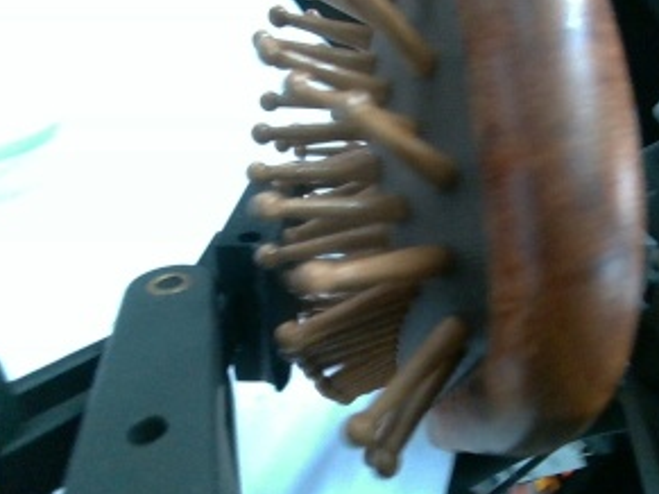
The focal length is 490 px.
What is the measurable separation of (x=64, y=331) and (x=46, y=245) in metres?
0.039

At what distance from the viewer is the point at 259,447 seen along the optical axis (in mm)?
231

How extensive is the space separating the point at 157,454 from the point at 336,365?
5.4 cm

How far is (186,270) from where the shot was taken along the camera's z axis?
3.40 inches

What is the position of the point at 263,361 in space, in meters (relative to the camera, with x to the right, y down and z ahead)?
(-0.013, 0.024, 0.105)

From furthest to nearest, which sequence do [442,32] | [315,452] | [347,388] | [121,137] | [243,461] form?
[121,137], [315,452], [243,461], [347,388], [442,32]

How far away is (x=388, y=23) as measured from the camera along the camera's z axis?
7.9 centimetres

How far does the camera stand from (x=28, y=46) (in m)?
0.265

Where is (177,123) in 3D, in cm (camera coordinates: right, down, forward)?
(-9.2, -7.6, 31.2)

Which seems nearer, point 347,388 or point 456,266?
point 456,266

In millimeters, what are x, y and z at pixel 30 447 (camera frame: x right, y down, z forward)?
(-39, 26, 68)

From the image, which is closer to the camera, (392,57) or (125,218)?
(392,57)

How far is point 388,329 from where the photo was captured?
0.097 metres

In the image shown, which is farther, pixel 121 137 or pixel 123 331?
pixel 121 137

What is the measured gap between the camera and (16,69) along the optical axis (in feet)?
0.829

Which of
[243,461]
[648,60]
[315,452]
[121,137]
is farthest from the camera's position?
[648,60]

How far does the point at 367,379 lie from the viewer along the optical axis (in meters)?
0.109

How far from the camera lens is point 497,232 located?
0.057m

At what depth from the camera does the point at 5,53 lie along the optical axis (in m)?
0.254

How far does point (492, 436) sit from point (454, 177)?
0.039 meters

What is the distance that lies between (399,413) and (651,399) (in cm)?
4.0

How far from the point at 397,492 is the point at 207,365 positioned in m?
0.246

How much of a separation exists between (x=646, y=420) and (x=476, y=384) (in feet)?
0.097
